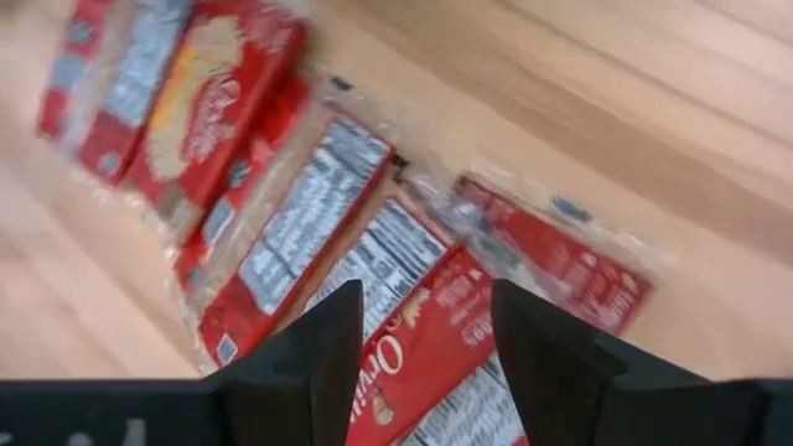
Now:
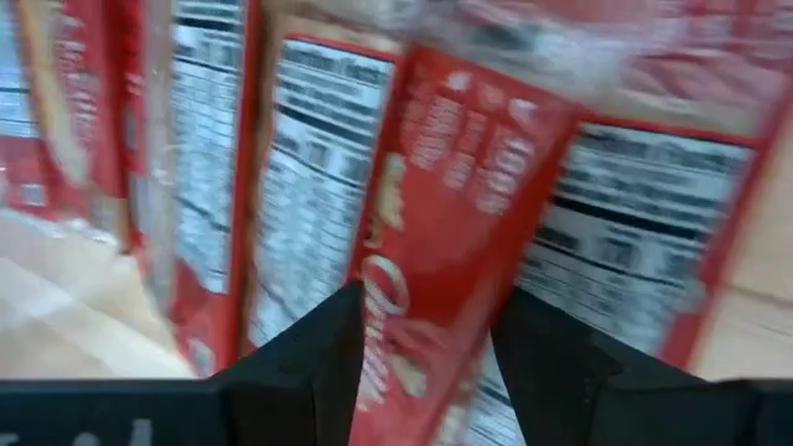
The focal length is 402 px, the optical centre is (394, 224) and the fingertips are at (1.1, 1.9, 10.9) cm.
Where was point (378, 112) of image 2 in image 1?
[428, 266]
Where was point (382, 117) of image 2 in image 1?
[429, 269]
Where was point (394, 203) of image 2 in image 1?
[414, 313]
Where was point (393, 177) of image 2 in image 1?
[419, 300]
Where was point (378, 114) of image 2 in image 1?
[428, 268]
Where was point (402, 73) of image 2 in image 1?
[448, 254]
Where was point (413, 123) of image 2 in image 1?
[443, 280]
